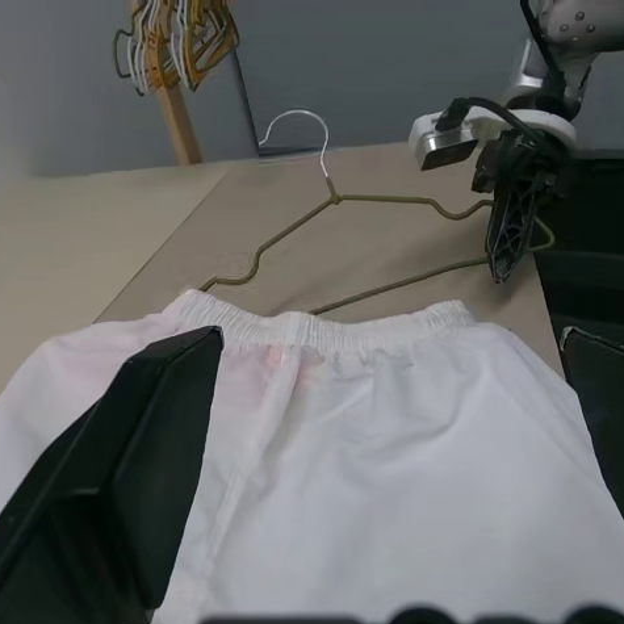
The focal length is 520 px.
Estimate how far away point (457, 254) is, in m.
0.455
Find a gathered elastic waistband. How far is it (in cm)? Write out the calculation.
Position in the image: (195, 309)
Opposite edges: (173, 318), (445, 329)
Apparent size = sqrt((445 - 173)^2 + (329 - 318)^2) = 272 px
True size: about 20.4 cm
Distance = focal length * true size / apparent size = 520 * 20.4 / 272 = 39.0 cm
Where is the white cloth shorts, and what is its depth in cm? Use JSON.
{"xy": [397, 463], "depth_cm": 27.7}
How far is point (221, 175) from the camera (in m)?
0.739
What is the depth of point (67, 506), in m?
0.060
